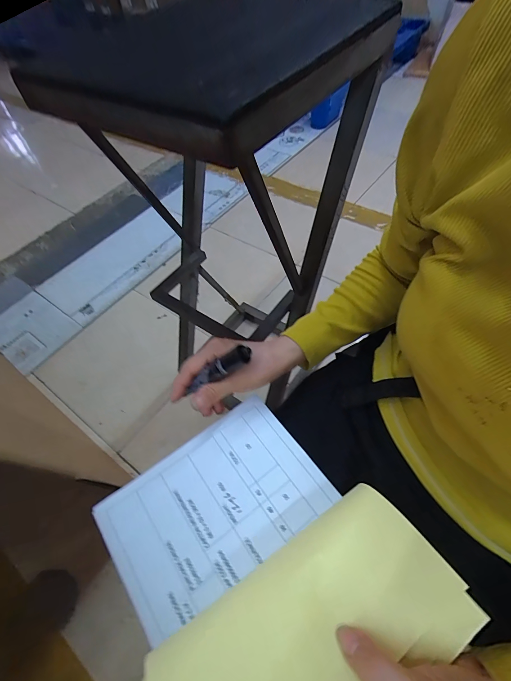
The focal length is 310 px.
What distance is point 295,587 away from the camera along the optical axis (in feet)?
0.711

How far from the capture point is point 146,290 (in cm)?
109.4

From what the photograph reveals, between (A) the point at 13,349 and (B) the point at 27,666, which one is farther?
(A) the point at 13,349

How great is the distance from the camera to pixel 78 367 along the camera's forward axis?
0.871 meters

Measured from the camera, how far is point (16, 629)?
0.551 meters

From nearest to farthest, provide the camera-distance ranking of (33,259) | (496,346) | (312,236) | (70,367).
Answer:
(496,346) < (312,236) < (70,367) < (33,259)

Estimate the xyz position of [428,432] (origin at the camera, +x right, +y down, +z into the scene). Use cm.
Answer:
(15.7, 8.5, 28.8)

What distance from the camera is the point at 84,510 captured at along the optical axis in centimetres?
64.9

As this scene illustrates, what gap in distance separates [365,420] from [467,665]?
204 mm

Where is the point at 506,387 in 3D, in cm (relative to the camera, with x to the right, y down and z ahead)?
(14.0, 2.7, 17.9)

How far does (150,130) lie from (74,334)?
34.20 inches

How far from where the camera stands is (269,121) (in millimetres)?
258

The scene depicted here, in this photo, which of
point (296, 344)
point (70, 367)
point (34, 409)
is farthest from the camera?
point (70, 367)

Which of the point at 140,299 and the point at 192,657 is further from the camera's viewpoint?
the point at 140,299

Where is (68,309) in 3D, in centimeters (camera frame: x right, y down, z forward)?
(-62.7, -9.9, 104.3)

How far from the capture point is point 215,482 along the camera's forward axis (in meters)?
0.322

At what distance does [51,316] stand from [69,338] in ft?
0.462

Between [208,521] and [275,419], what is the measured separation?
4.94 inches

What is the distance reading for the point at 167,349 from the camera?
89.9 cm

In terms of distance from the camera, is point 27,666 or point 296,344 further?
point 27,666

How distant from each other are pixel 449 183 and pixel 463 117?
31 mm

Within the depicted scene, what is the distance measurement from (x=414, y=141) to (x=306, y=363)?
217 mm

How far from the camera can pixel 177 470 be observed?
1.082 feet
